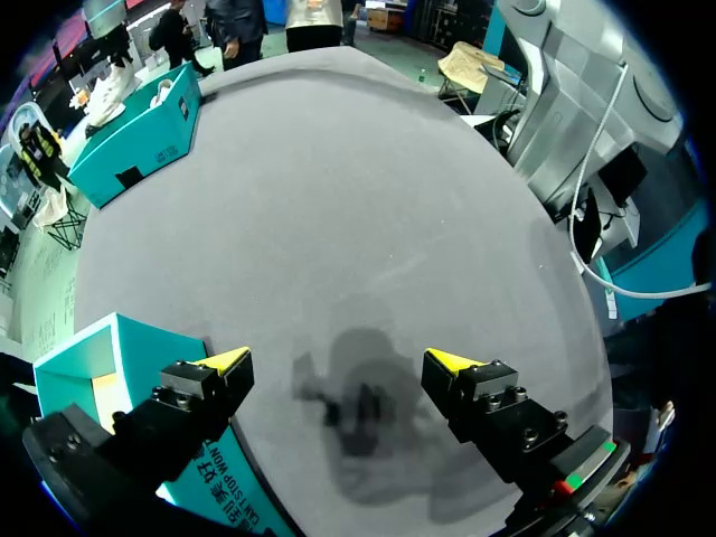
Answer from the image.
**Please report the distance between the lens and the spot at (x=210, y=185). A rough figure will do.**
The image puts the spot at (x=210, y=185) at a depth of 33 centimeters.

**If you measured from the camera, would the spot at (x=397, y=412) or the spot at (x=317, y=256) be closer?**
Looking at the spot at (x=397, y=412) and the spot at (x=317, y=256), what sits nearer the lens is the spot at (x=397, y=412).

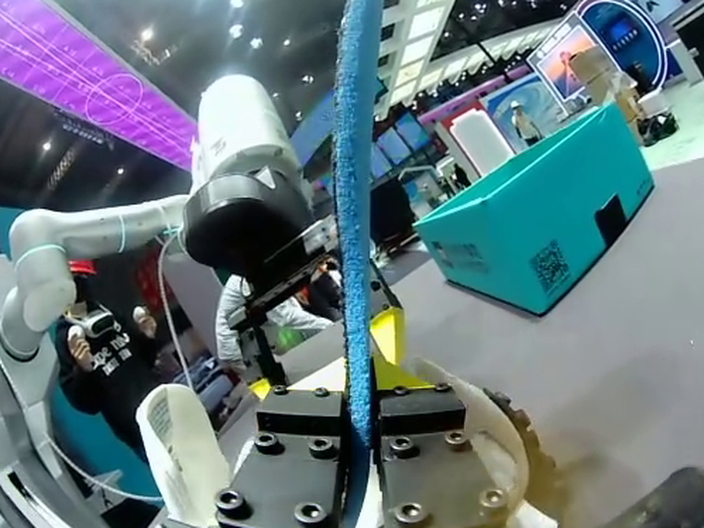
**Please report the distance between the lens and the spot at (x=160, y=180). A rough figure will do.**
The image puts the spot at (x=160, y=180) at a depth of 660 centimeters.

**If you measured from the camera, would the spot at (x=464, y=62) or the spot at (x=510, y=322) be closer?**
Looking at the spot at (x=464, y=62) and the spot at (x=510, y=322), what sits nearer the lens is the spot at (x=510, y=322).

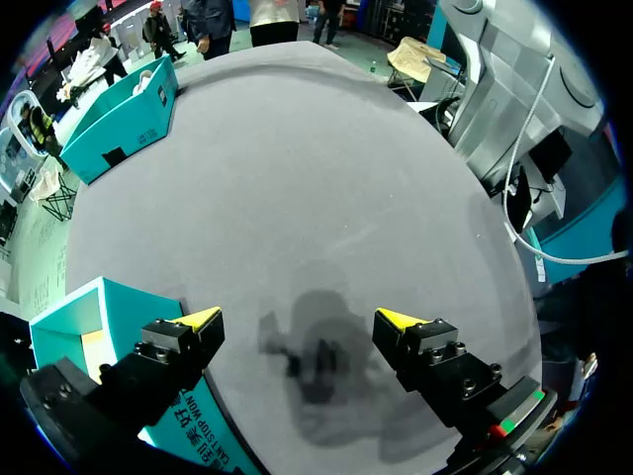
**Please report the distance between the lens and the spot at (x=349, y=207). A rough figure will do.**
The image puts the spot at (x=349, y=207) at a depth of 30 centimeters.

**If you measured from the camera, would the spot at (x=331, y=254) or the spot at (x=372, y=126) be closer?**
Looking at the spot at (x=331, y=254) and the spot at (x=372, y=126), what sits nearer the lens is the spot at (x=331, y=254).

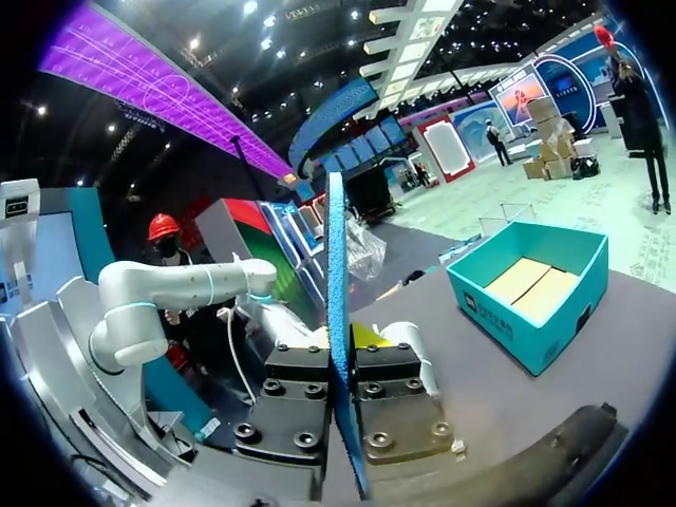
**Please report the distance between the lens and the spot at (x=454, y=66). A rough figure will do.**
The image puts the spot at (x=454, y=66) at a depth of 570 centimeters.

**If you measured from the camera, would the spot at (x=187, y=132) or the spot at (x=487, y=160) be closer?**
Looking at the spot at (x=187, y=132) and the spot at (x=487, y=160), what sits nearer the lens is the spot at (x=187, y=132).

